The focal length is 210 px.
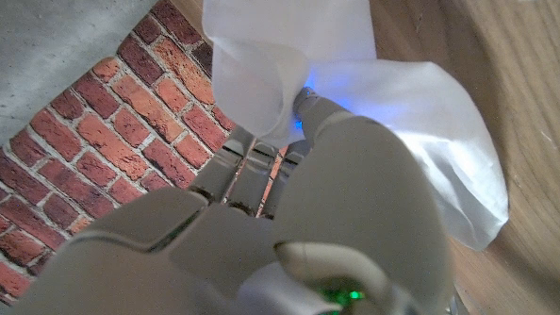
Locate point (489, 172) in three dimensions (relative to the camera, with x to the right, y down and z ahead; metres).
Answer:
(0.169, 0.011, 0.160)

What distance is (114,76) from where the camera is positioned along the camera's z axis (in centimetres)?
57.9

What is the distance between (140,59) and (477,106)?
70.3 centimetres

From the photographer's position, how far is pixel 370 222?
0.139 ft

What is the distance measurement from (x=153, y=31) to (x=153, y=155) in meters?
0.30

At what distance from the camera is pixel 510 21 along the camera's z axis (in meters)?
0.10

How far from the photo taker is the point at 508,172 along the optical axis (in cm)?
16.3

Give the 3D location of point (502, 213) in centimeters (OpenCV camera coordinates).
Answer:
(20.8, 4.9, 18.4)

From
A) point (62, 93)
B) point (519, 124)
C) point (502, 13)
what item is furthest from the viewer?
point (62, 93)

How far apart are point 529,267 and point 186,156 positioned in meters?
0.69

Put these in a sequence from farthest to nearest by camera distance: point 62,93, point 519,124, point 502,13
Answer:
1. point 62,93
2. point 519,124
3. point 502,13

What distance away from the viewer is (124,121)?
585 millimetres

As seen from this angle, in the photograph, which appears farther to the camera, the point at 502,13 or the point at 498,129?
the point at 498,129

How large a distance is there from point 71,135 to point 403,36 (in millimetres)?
750

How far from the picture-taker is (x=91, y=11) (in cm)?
56.5

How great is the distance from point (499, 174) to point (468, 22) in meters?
0.12

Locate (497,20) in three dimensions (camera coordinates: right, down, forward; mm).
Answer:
(115, -67, 108)

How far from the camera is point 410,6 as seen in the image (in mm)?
136

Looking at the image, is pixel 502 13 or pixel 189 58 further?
pixel 189 58

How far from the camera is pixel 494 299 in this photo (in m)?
0.37

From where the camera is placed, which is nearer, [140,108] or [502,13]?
[502,13]

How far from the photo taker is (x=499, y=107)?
13.5 centimetres

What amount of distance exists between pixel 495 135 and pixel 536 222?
0.325 ft
